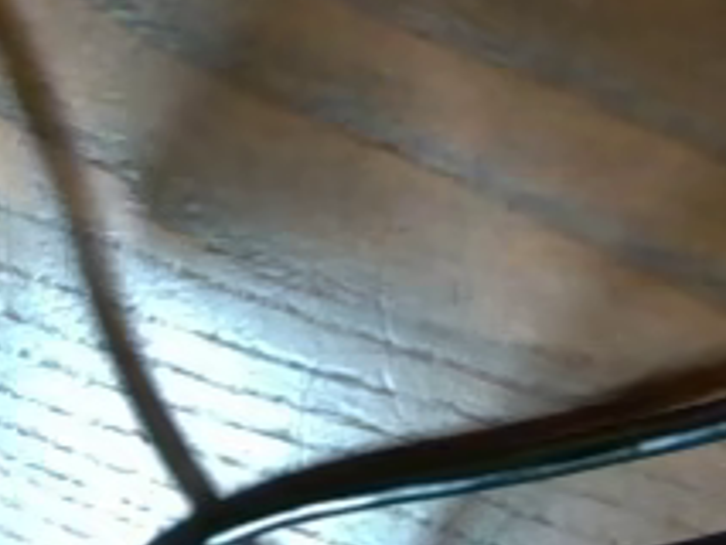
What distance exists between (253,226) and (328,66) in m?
0.022

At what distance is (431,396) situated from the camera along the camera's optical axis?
0.141 metres

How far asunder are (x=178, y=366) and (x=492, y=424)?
0.041 m

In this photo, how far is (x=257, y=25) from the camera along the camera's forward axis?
0.130m

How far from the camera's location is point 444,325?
0.138 m

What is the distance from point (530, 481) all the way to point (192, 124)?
0.203 feet

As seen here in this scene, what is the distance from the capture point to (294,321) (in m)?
0.140

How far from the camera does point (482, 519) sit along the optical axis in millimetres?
145

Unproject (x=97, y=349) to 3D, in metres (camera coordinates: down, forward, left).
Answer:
(0.010, 0.145, 0.035)

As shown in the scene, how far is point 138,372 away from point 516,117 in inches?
2.32

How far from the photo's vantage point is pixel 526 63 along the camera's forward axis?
0.127m

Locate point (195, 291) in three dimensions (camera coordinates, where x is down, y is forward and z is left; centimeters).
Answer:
(0.2, 14.1, 2.2)

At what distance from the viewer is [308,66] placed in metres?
0.130

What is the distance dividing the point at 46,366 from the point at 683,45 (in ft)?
0.293

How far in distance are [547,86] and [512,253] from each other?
0.066ft

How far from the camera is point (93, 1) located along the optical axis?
131 millimetres

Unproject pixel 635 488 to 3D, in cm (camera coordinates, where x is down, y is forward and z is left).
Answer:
(2.7, 14.1, -3.4)

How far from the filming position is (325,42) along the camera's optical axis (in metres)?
0.129
